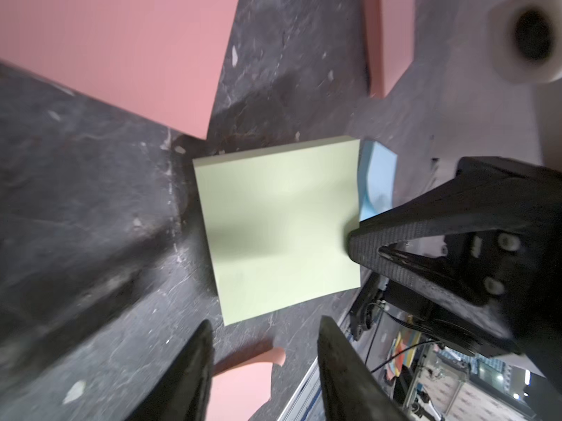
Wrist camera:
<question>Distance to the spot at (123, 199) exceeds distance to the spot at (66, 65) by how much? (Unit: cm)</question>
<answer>It's 2.1 cm farther away.</answer>
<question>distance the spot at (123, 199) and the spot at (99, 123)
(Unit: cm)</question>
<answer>Close to 2.5 cm.</answer>
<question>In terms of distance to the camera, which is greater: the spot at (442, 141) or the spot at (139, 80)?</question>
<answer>The spot at (442, 141) is deeper.</answer>
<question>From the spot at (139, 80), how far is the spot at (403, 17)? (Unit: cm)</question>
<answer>Approximately 23.3 cm.</answer>
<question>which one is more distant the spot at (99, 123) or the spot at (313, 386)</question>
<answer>the spot at (313, 386)</answer>
